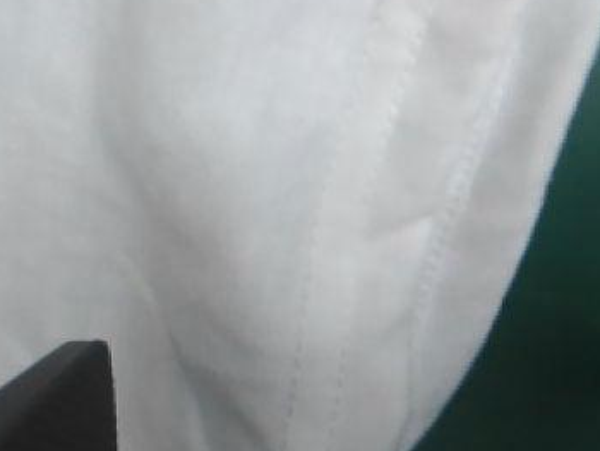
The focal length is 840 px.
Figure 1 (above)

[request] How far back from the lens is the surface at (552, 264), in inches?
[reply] roughly 5.0 in
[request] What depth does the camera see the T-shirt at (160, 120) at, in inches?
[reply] roughly 5.1 in
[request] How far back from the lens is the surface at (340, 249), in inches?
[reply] roughly 5.0 in
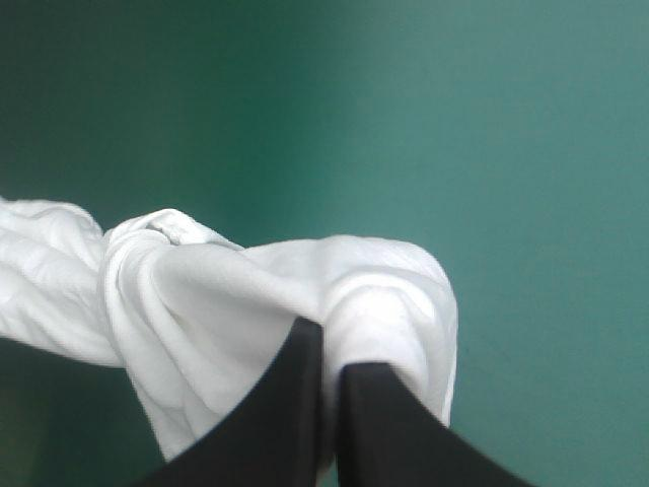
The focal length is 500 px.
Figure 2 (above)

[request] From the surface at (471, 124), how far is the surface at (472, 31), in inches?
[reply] roughly 3.9 in
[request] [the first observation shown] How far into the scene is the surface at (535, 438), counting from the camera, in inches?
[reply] roughly 5.4 in
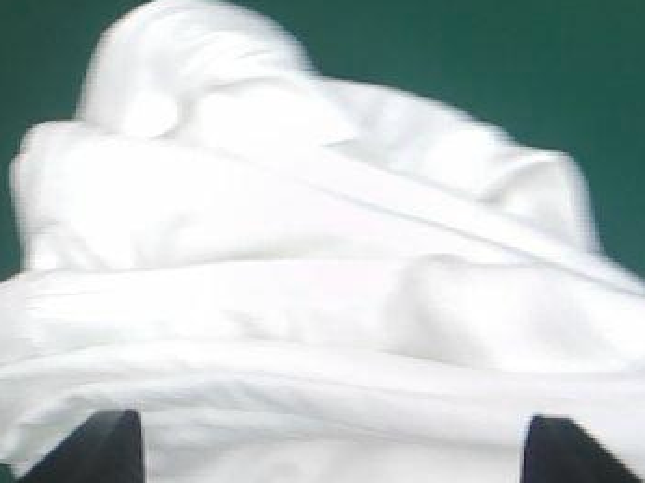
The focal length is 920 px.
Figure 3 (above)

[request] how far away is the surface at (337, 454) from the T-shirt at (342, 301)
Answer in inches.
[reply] roughly 1.9 in
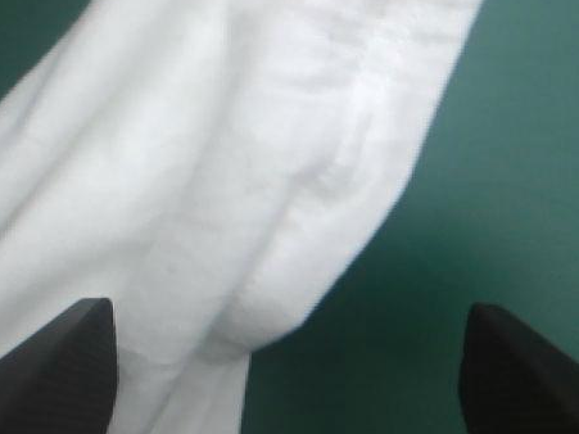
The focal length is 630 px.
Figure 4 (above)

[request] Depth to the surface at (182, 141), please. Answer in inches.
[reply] roughly 5.4 in
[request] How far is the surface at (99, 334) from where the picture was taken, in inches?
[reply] roughly 4.4 in
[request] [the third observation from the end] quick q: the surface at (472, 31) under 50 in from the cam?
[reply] yes
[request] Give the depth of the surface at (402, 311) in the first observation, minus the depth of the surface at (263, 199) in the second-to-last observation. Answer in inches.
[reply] -6.4 in
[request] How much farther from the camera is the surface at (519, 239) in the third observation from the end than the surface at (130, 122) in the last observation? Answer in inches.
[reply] 11.2 in
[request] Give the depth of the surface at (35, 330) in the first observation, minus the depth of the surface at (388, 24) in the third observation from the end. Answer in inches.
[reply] -13.7 in
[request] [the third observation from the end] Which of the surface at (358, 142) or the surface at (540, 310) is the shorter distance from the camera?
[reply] the surface at (540, 310)
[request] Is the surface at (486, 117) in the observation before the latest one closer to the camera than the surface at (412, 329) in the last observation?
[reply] no
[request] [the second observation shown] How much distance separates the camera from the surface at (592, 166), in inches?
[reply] roughly 17.0 in
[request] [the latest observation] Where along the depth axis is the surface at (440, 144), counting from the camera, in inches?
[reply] roughly 5.6 in
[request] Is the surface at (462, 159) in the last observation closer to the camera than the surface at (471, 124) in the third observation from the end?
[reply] yes
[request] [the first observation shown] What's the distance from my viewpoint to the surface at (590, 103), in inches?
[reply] roughly 4.7 in
